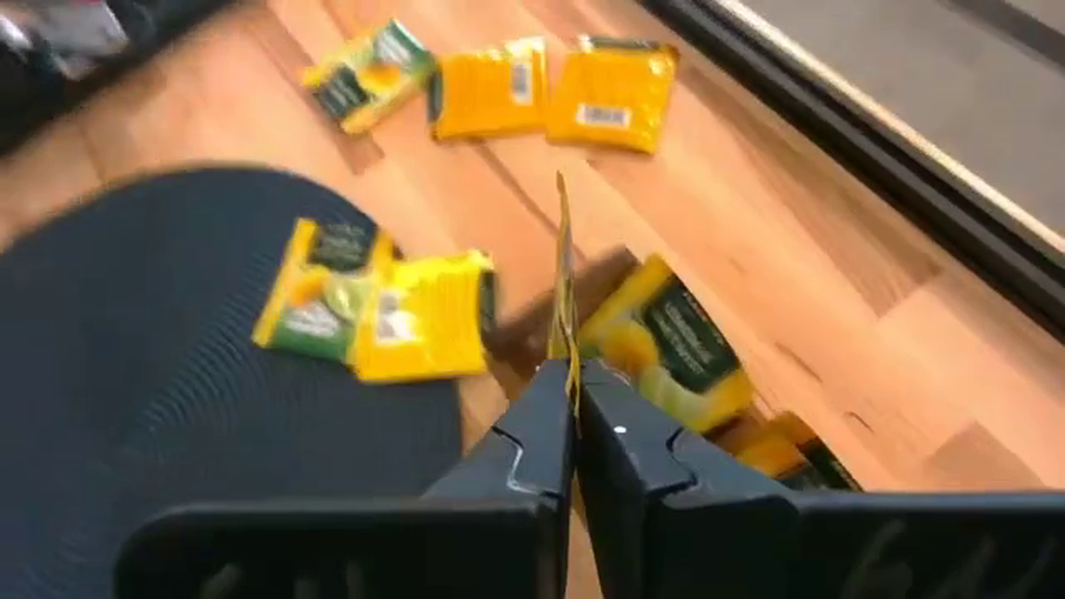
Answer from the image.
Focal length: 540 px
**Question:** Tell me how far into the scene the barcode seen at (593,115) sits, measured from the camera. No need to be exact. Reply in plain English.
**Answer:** The barcode seen at (593,115) sits about 309 millimetres away.

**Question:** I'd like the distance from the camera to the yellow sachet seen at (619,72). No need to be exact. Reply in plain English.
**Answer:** 317 millimetres.

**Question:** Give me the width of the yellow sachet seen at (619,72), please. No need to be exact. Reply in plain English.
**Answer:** I'd say 64 millimetres.

